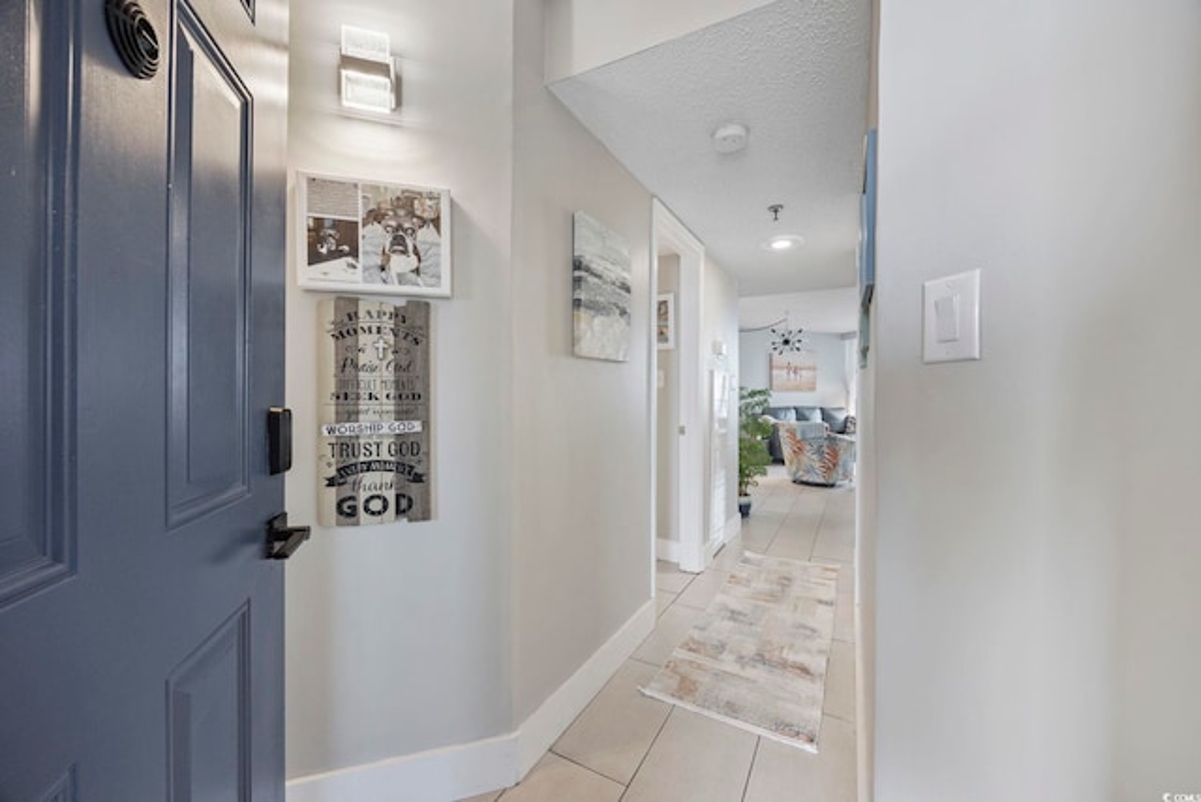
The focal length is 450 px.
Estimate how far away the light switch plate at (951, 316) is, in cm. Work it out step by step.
Edges: (951, 274), (951, 361)
Real size ≈ 12.8 cm
Size in the image = 361 − 274 = 87 px
Depth = focal length × real size ÷ size in the image = 450 × 12.8 ÷ 87 = 66.2 cm
